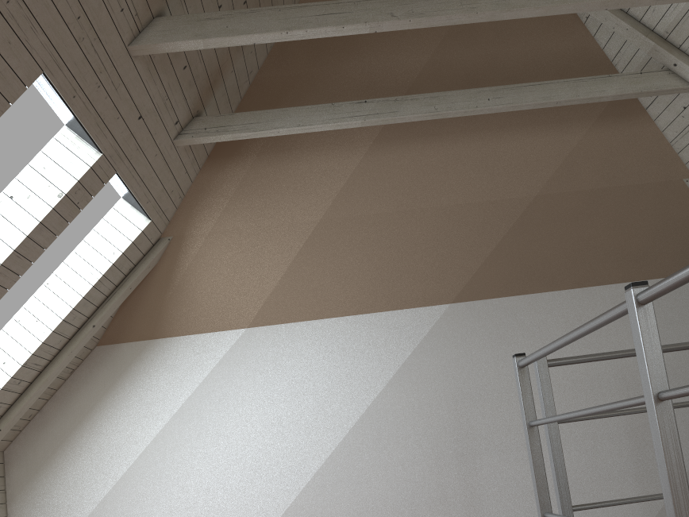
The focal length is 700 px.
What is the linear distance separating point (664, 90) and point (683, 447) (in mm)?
1658

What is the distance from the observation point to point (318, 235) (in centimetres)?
327

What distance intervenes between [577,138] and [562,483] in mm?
1825

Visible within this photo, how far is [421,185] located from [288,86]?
718mm

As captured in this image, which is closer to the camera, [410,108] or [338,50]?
[410,108]

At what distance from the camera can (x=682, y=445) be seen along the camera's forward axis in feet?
10.7

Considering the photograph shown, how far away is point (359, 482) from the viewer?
319cm

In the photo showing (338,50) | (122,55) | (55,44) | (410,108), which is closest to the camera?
(55,44)

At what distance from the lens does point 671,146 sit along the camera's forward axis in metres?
3.28

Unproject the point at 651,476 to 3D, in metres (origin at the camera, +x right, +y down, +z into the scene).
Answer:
(1.48, 1.04, 3.22)

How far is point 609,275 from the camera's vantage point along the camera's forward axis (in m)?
3.47

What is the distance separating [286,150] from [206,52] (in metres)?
0.64

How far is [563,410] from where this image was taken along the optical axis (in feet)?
10.8

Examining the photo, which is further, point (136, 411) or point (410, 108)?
point (136, 411)

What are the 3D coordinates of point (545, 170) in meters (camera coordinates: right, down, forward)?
(0.92, -0.40, 3.27)

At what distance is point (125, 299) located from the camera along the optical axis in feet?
10.8

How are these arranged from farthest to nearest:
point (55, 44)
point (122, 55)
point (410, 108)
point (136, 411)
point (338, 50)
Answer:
point (136, 411), point (338, 50), point (410, 108), point (122, 55), point (55, 44)

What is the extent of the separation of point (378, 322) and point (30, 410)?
167 centimetres

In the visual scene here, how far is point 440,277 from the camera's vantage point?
340 centimetres

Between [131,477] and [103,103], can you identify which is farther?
[131,477]

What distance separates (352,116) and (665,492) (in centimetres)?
200

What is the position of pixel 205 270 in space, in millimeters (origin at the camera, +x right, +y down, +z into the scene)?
(-642, 58, 3277)

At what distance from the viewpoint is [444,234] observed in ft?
10.9
